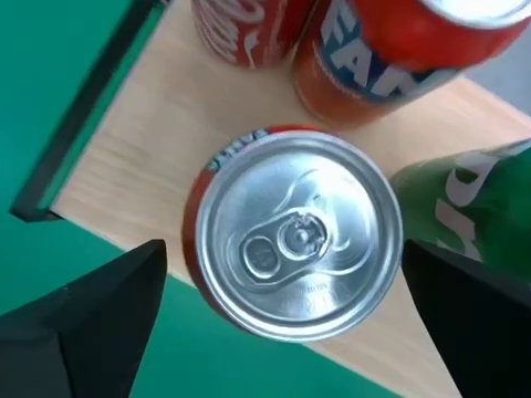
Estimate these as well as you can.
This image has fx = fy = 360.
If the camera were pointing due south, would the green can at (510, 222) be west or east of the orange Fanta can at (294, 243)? West
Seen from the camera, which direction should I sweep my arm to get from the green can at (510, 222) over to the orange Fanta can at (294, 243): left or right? Left
